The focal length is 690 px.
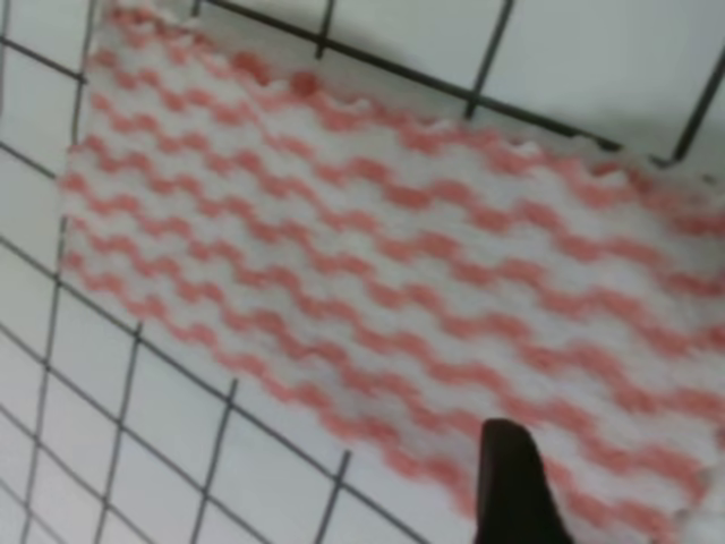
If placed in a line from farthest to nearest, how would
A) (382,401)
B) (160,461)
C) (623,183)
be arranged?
(160,461)
(382,401)
(623,183)

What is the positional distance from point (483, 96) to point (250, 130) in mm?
69

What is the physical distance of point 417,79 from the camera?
0.182m

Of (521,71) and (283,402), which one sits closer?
(521,71)

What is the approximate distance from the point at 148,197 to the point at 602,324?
0.151m

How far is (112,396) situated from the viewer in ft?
0.914

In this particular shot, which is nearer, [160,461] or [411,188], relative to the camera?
[411,188]

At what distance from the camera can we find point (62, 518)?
319mm

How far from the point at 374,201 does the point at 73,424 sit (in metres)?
0.185

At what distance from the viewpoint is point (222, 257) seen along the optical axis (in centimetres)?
21.9

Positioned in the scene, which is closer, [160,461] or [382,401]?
[382,401]

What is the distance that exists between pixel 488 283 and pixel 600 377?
0.115 feet

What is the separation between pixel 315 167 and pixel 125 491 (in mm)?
171

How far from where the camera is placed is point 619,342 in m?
0.163

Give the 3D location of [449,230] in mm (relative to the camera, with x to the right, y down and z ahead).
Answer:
(26, -16, 180)

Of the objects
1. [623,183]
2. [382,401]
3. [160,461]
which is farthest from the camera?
[160,461]

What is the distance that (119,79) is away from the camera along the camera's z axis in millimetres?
235

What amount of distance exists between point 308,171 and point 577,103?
0.074m

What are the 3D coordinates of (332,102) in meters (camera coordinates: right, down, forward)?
(-0.005, -0.052, 0.190)

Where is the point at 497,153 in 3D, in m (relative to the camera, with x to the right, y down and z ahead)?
(0.036, -0.034, 0.169)

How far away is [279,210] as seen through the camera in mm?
206

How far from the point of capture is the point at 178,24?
21.8cm

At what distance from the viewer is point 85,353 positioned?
28.1 cm
